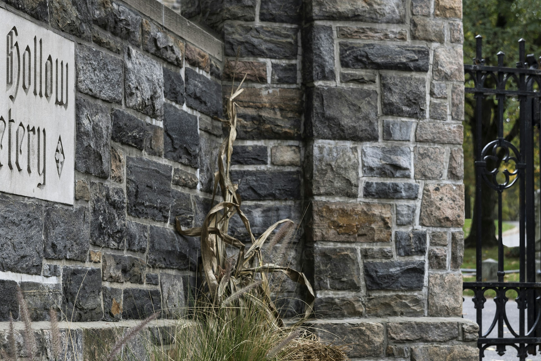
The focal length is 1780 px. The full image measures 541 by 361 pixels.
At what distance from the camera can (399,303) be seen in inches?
413

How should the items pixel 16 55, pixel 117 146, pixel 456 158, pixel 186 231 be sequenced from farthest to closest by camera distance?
pixel 456 158 → pixel 186 231 → pixel 117 146 → pixel 16 55

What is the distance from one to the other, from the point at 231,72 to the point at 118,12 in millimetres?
2731

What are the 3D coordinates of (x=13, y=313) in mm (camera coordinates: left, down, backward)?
(861, 445, -5971)

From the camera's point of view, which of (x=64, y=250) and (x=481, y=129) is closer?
(x=64, y=250)

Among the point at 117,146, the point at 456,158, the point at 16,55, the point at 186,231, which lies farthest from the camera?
the point at 456,158

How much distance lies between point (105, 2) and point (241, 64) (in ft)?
9.82

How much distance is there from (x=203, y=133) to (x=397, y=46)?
1472 mm

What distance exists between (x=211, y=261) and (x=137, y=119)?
4.57 feet

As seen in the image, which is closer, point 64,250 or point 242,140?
point 64,250

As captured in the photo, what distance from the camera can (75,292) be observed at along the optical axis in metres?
6.90

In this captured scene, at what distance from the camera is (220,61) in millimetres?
10404

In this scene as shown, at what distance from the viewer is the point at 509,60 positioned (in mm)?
36447

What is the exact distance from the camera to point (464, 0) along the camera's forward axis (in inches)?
1329

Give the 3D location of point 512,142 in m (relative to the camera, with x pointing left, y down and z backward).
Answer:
(-5.31, -0.84, -39.16)

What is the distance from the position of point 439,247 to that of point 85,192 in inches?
158

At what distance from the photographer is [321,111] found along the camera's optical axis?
10.4 metres

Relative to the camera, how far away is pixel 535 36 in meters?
34.5

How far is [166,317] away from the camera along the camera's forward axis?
874cm

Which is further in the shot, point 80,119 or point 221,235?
point 221,235

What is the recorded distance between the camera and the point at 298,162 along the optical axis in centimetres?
1062

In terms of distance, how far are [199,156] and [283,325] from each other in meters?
1.09

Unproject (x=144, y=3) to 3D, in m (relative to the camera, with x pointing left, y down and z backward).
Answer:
(0.59, -0.83, -8.27)
